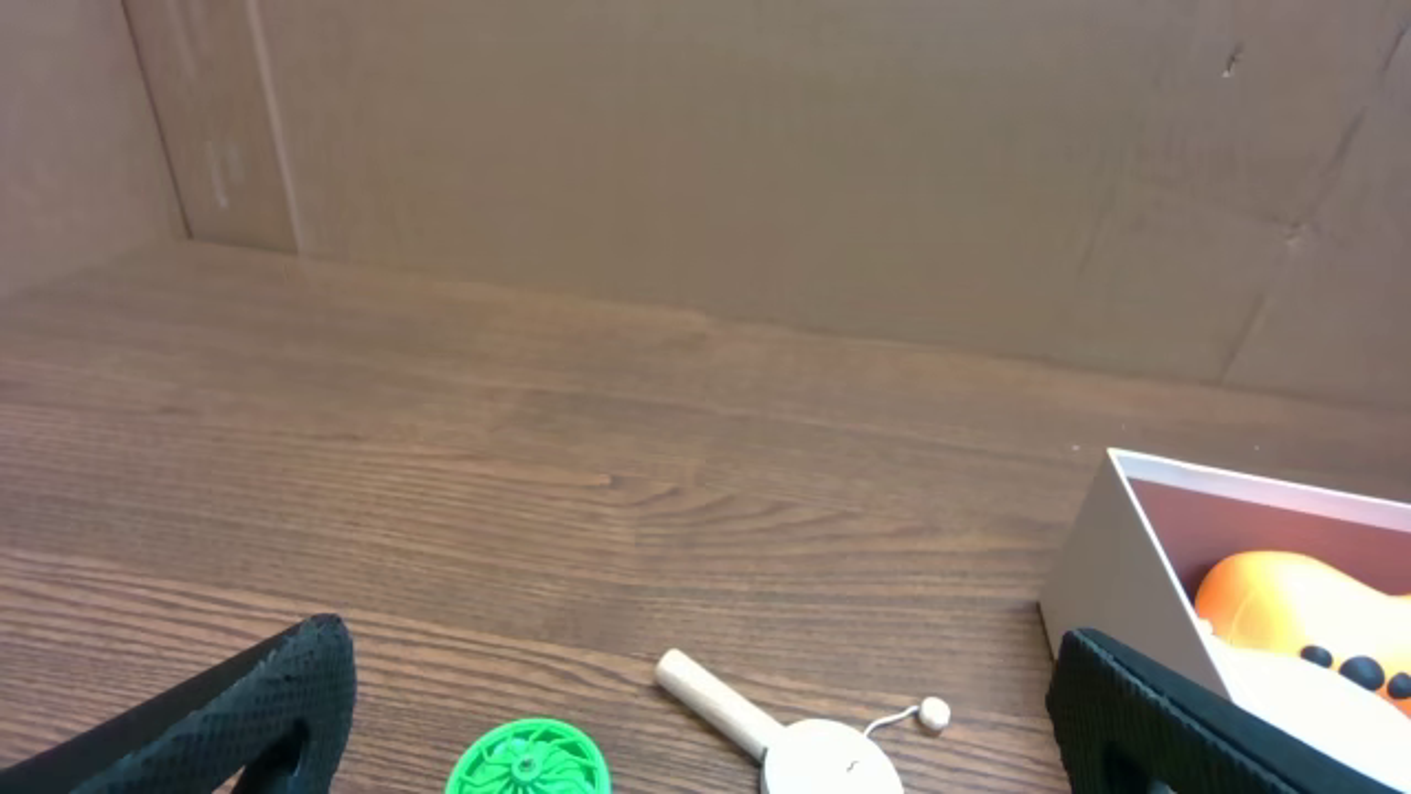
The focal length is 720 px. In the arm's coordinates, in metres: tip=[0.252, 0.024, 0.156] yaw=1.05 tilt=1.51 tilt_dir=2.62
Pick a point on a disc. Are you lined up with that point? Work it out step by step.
Disc: at (536, 757)
Going straight down, the gripper lands: below the picture
Error right in the picture: about -0.038 m
Error up in the picture: about 0.078 m
Picture right, in the arm's axes = (cos(yaw), sin(yaw)) = (cos(1.05), sin(1.05)) = (0.498, 0.867)
Picture up, in the arm's axes = (-sin(yaw), cos(yaw)) = (-0.867, 0.498)
Move = error right * picture right + error up * picture up = -0.038 * (0.498, 0.867) + 0.078 * (-0.867, 0.498) = (-0.087, 0.006) m
Target = tip + move = (0.252, 0.024) + (-0.087, 0.006) = (0.165, 0.030) m
Distance to move = sqrt((-0.087)^2 + 0.006^2) = 0.087 m
Lined up (within 0.02 m)? 0.087 >= 0.02, so no
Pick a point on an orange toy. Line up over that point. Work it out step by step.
Orange toy: at (1282, 605)
Going straight down, the gripper lands: below the picture
Error right in the picture: about 0.238 m
Error up in the picture: about 0.135 m
Picture right, in the arm's axes = (cos(yaw), sin(yaw)) = (cos(1.05), sin(1.05)) = (0.498, 0.867)
Picture up, in the arm's axes = (-sin(yaw), cos(yaw)) = (-0.867, 0.498)
Move = error right * picture right + error up * picture up = 0.238 * (0.498, 0.867) + 0.135 * (-0.867, 0.498) = (0.001, 0.274) m
Target = tip + move = (0.252, 0.024) + (0.001, 0.274) = (0.253, 0.298) m
Distance to move = sqrt(0.001^2 + 0.274^2) = 0.274 m
Lined up to begin with (within 0.02 m)? 0.274 >= 0.02, so no
